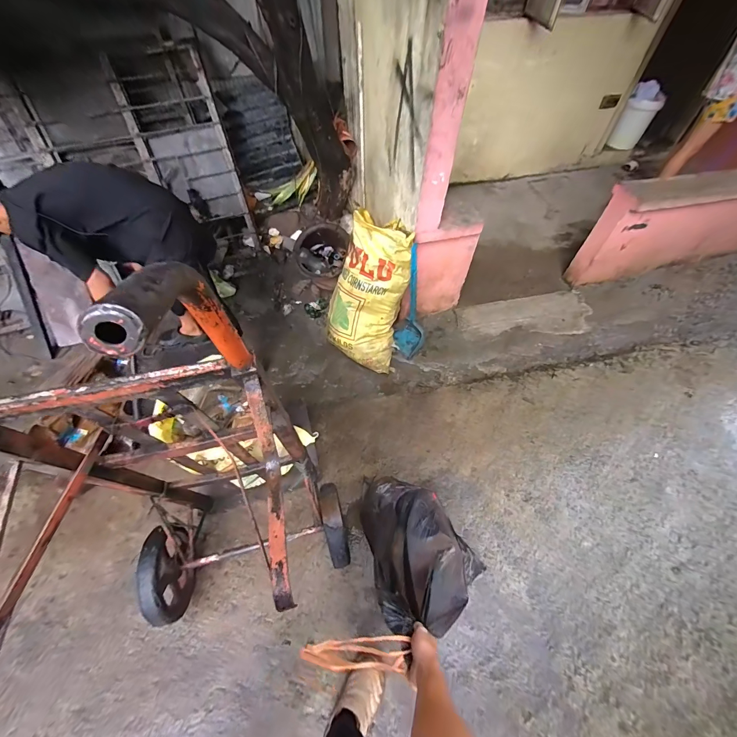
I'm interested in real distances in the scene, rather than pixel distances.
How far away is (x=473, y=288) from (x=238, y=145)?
187.3 centimetres

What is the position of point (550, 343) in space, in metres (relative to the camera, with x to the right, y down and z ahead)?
(1.104, -0.150, 2.022)

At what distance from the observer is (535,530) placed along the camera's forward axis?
131.9cm

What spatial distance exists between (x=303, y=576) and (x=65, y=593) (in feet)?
3.002

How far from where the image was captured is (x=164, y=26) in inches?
67.75

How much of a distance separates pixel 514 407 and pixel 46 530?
1.698 m

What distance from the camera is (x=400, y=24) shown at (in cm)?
124.2

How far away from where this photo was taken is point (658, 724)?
3.378 ft

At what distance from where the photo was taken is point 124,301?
0.186 meters

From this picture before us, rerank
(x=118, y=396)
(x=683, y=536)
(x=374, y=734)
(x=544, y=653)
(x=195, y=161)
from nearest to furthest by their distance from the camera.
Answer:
1. (x=118, y=396)
2. (x=374, y=734)
3. (x=544, y=653)
4. (x=683, y=536)
5. (x=195, y=161)

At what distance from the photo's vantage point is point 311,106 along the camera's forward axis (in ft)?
5.462

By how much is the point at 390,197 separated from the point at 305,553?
5.704ft

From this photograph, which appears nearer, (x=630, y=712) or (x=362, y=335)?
(x=630, y=712)

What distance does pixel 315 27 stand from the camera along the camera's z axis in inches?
77.40

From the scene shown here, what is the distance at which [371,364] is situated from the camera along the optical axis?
1.853m

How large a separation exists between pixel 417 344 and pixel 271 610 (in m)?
1.410

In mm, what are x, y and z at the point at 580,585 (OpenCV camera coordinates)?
(765, 784, 1205)

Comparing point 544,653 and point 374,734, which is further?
point 544,653

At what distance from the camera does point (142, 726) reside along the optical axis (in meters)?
1.014

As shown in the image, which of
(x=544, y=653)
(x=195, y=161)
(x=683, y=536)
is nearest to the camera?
(x=544, y=653)

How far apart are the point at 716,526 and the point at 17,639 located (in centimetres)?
260.8

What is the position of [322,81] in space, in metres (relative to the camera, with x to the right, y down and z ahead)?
(-0.291, -1.833, 2.128)

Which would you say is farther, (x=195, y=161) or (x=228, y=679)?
(x=195, y=161)
